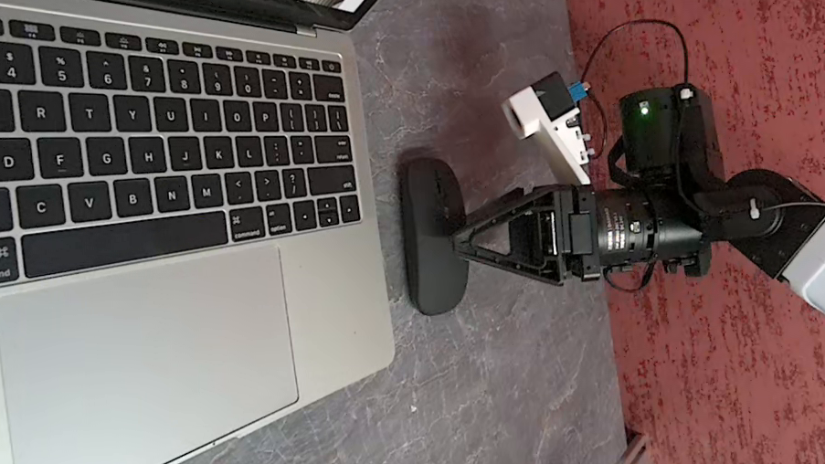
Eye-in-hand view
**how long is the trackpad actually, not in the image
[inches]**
Around 5.2 inches, longest side.

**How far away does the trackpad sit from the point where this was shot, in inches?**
About 11.1 inches.

